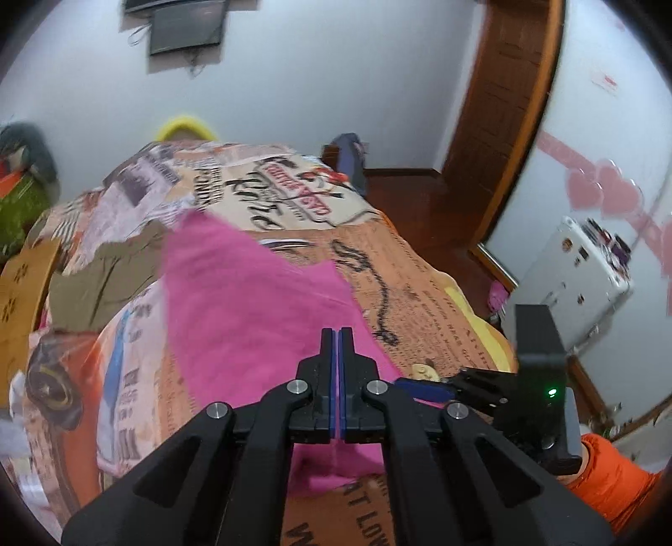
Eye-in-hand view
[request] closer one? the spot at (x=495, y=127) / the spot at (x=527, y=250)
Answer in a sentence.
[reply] In the depth comparison of the spot at (x=495, y=127) and the spot at (x=527, y=250), the closer one is the spot at (x=527, y=250).
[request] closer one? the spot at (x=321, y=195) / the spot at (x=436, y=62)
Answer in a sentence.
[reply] In the depth comparison of the spot at (x=321, y=195) and the spot at (x=436, y=62), the closer one is the spot at (x=321, y=195).
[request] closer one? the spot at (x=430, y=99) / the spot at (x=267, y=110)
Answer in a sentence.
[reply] In the depth comparison of the spot at (x=430, y=99) and the spot at (x=267, y=110), the closer one is the spot at (x=267, y=110).
